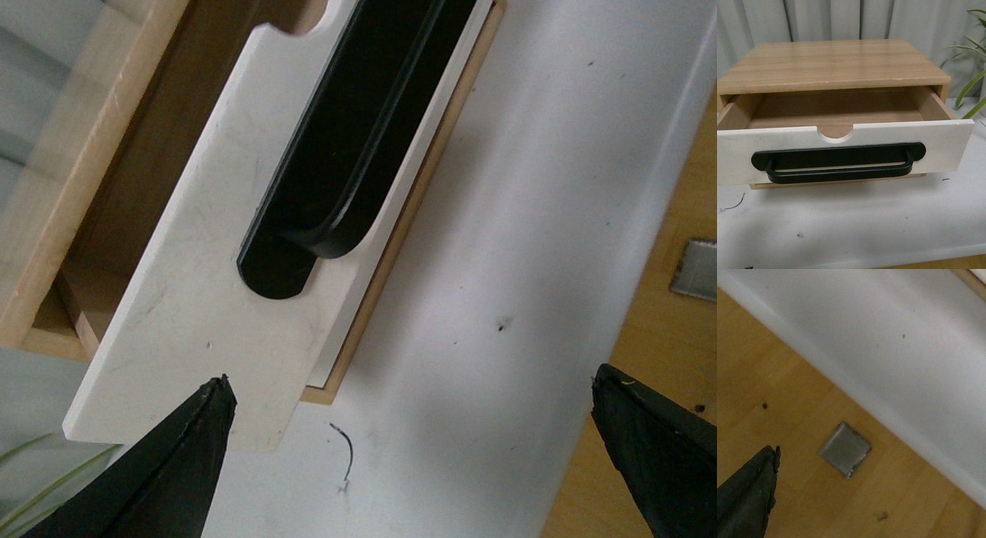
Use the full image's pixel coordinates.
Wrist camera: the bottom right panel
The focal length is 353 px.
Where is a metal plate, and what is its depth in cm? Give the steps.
Position in the image: (844, 450)
Edge pixels: (832, 466), (858, 433)
Apparent size = √((858 - 832)² + (466 - 433)²) = 42 px
Actual size ≈ 12.6 cm
Depth = focal length × actual size / apparent size = 353 × 12.6 / 42 = 105.9 cm
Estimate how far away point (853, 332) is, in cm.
28.8
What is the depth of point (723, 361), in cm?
103.3
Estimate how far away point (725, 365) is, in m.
1.03
